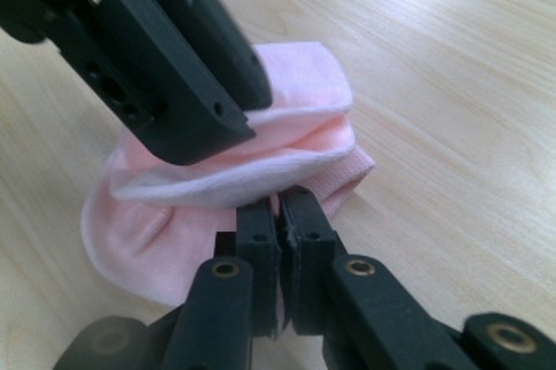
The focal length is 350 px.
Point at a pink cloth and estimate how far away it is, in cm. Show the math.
Position in the image: (147, 253)
Endpoints: (87, 250), (350, 98)
Size in the image = sqrt((350 - 87)^2 + (250 - 98)^2) = 304 px
Physical size: about 9.1 cm
Distance = focal length * physical size / size in the image = 350 * 9.1 / 304 = 10.5 cm
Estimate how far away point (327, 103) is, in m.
0.10
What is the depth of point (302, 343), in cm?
10.0
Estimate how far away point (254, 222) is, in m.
0.07
